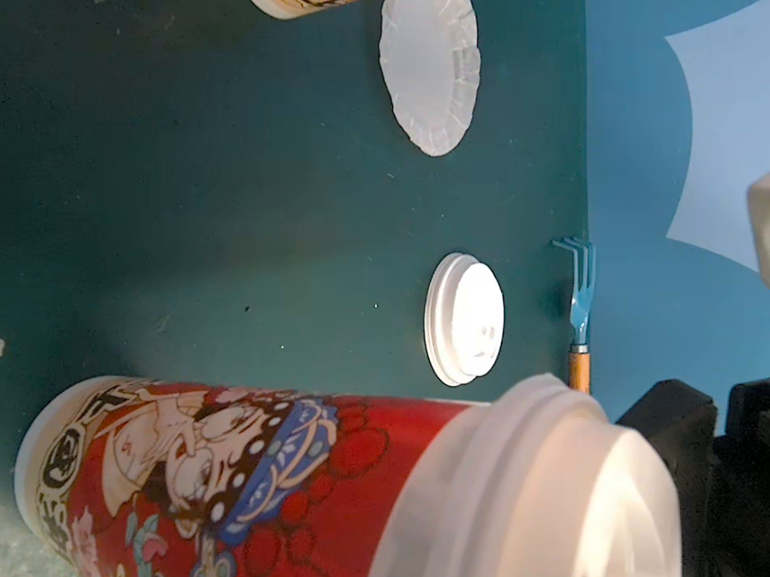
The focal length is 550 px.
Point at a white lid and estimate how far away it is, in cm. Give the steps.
Location: (464, 312)
Endpoints: (464, 254), (464, 383)
Span in pixels = 383 - 254 = 129 px
Physical span: about 8.7 cm
Distance = focal length * physical span / span in pixels = 550 * 8.7 / 129 = 37.1 cm
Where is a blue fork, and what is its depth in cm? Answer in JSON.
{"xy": [584, 261], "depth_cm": 59.2}
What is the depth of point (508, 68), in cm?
46.1
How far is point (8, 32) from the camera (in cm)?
17.5
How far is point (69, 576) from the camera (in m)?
0.197
